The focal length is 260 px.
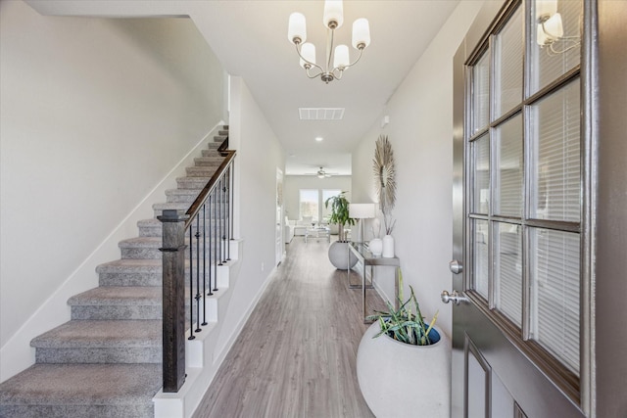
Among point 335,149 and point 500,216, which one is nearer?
point 500,216

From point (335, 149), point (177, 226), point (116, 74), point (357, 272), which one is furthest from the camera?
point (335, 149)

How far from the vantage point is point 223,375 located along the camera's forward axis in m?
1.94

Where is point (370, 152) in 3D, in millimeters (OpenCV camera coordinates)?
(968, -960, 4332)

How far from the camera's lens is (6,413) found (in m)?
1.41

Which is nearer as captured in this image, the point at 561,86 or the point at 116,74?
the point at 561,86

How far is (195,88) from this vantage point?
3900 mm

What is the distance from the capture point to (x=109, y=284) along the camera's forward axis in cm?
222

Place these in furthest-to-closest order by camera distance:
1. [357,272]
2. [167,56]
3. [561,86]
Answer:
1. [357,272]
2. [167,56]
3. [561,86]

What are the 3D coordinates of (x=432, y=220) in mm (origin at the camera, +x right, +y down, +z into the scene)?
(934, 92, 2012)

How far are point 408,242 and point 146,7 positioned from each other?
278 centimetres

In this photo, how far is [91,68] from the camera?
2.11 meters

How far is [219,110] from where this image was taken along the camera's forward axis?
4.84 m

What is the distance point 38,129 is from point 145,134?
114 centimetres

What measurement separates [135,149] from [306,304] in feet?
8.63

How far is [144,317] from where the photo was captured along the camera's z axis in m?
1.98

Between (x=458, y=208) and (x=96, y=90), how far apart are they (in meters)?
2.85

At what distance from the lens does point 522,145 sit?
2.32 ft

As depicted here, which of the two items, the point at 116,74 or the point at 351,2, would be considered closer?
the point at 351,2

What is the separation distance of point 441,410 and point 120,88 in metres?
3.45

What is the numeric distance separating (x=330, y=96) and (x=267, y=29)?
1.31m

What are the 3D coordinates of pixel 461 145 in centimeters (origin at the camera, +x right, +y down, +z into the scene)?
(61, -26, 106)

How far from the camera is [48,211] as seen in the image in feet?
5.88
